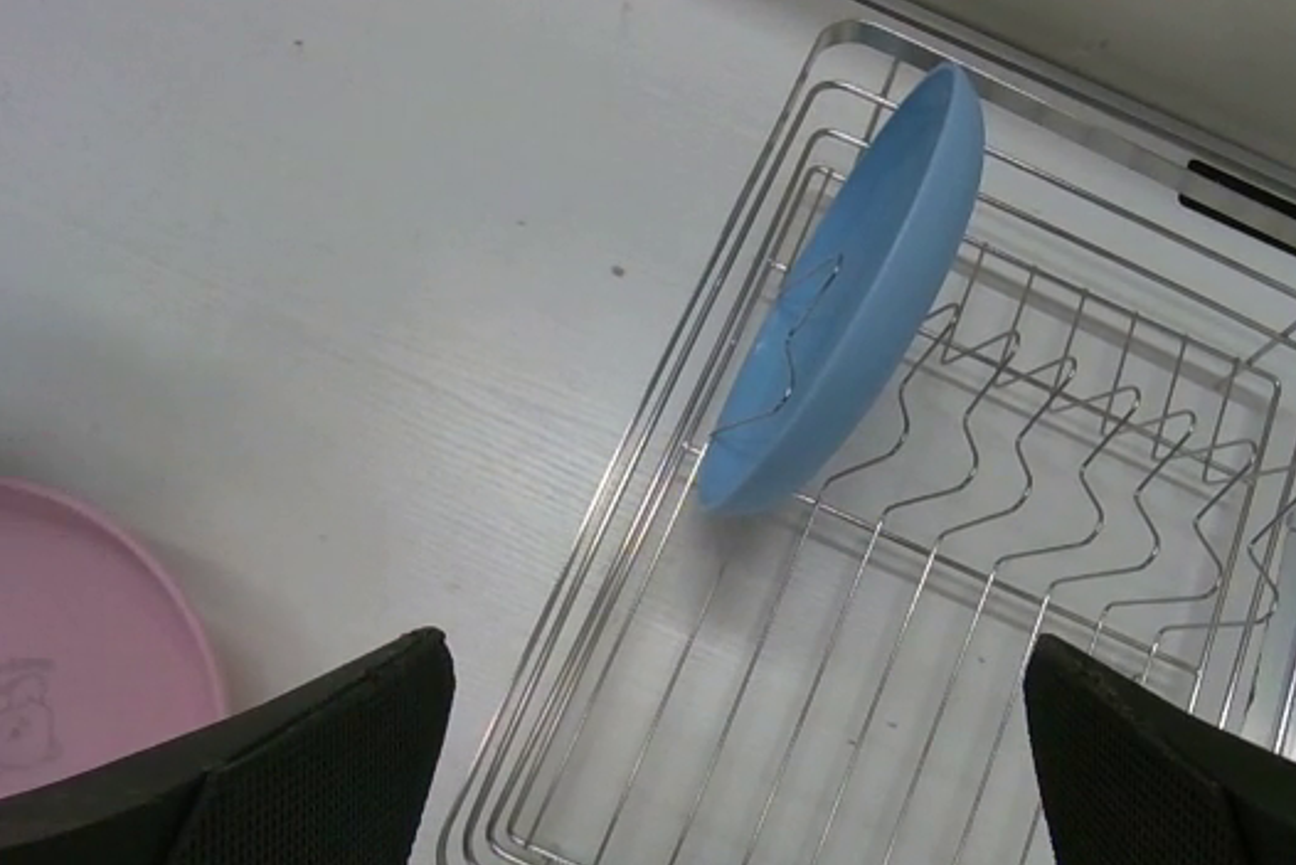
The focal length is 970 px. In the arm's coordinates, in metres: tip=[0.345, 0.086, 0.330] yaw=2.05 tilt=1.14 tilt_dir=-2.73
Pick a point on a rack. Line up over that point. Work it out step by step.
Rack: at (752, 792)
Spot straight below the gripper: (670, 750)
Offset right in the picture: about 0.039 m
Offset up in the picture: about -0.018 m
Picture right, in the arm's axes = (cos(yaw), sin(yaw)) = (cos(2.05), sin(2.05)) = (-0.461, 0.887)
Picture up, in the arm's axes = (-sin(yaw), cos(yaw)) = (-0.887, -0.461)
Move = offset right * picture right + offset up * picture up = 0.039 * (-0.461, 0.887) + (-0.018) * (-0.887, -0.461) = (-0.002, 0.043) m
Target = tip + move = (0.345, 0.086) + (-0.002, 0.043) = (0.343, 0.129) m
Length of the move = sqrt((-0.002)^2 + 0.043^2) = 0.043 m
Lined up to begin with (within 0.02 m)? 0.043 >= 0.02, so no
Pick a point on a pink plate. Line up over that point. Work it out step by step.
Pink plate: at (99, 656)
Spot straight below the gripper: (670, 750)
Offset right in the picture: about -0.253 m
Offset up in the picture: about 0.037 m
Picture right, in the arm's axes = (cos(yaw), sin(yaw)) = (cos(2.05), sin(2.05)) = (-0.461, 0.887)
Picture up, in the arm's axes = (-sin(yaw), cos(yaw)) = (-0.887, -0.461)
Move = offset right * picture right + offset up * picture up = -0.253 * (-0.461, 0.887) + 0.037 * (-0.887, -0.461) = (0.084, -0.241) m
Target = tip + move = (0.345, 0.086) + (0.084, -0.241) = (0.429, -0.155) m
Length of the move = sqrt(0.084^2 + (-0.241)^2) = 0.255 m
Lined up to begin with (within 0.02 m)? 0.255 >= 0.02, so no
